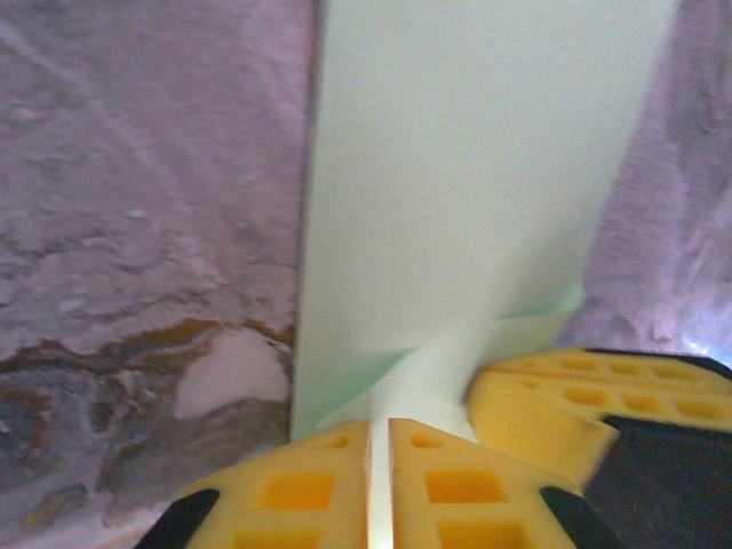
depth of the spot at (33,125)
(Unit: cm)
Approximately 5.0 cm
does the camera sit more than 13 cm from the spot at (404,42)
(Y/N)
N
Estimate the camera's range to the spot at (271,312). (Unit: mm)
Approximately 80 mm
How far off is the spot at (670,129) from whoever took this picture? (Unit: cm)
Approximately 13.4 cm
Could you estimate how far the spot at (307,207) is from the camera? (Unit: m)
Approximately 0.075 m
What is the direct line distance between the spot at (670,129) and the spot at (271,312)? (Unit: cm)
Approximately 13.1 cm
